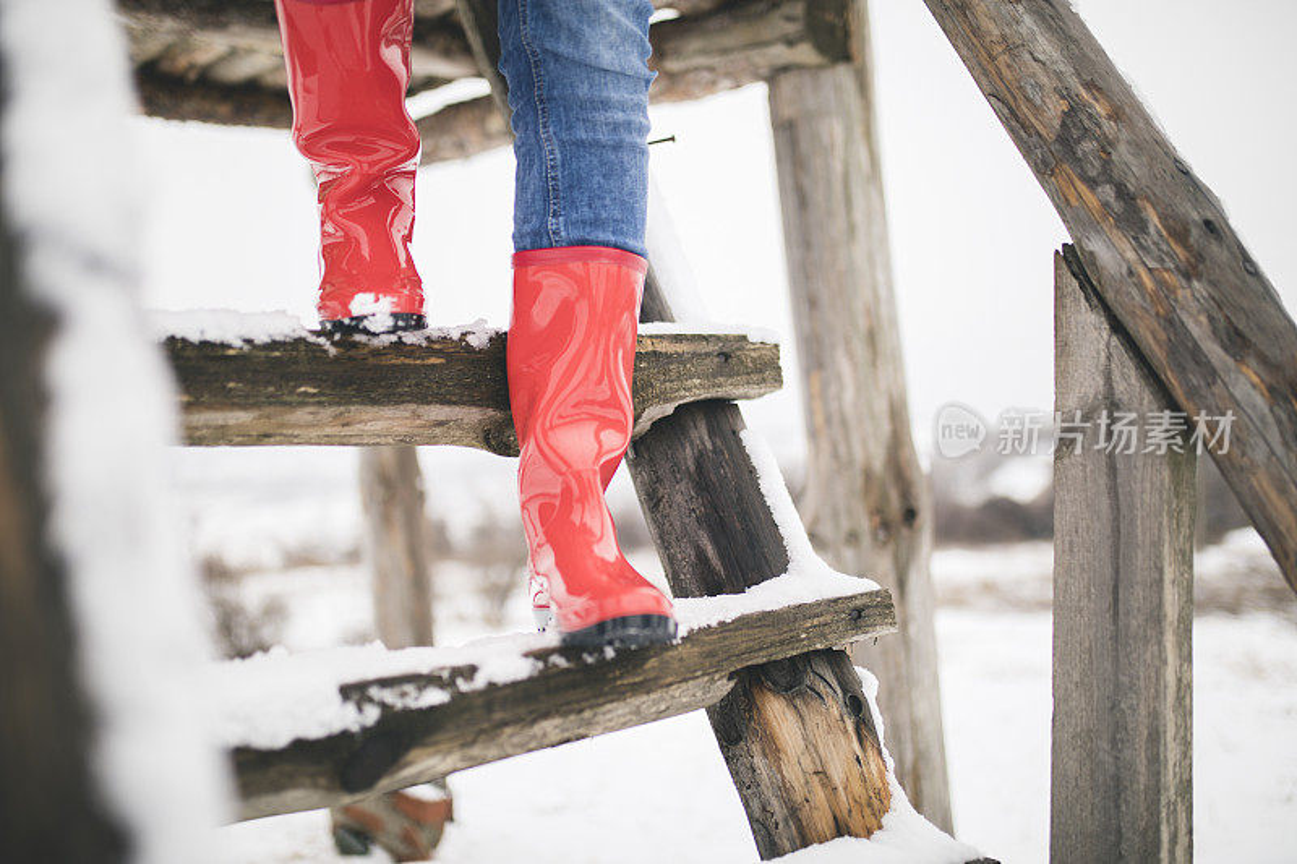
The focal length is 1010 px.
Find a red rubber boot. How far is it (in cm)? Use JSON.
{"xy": [579, 438], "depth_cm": 89.8}
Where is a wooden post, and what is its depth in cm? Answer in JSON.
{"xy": [1119, 600], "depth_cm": 103.7}
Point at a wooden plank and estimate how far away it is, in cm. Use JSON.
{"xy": [535, 707], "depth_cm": 78.4}
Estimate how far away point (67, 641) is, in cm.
44.3
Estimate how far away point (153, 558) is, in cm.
46.8
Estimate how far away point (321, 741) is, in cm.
69.4
